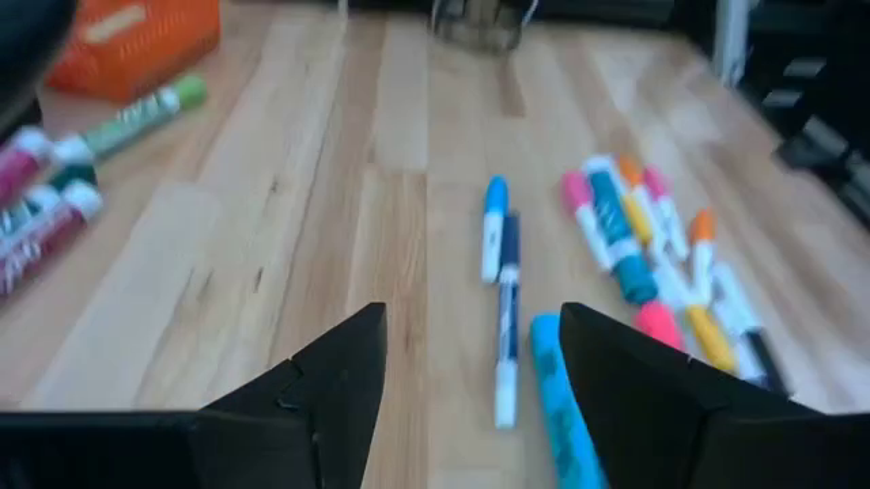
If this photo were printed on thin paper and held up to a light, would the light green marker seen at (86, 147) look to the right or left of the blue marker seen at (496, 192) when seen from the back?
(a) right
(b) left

(a) right

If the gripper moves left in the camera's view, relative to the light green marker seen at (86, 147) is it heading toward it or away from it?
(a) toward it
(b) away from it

(a) toward it

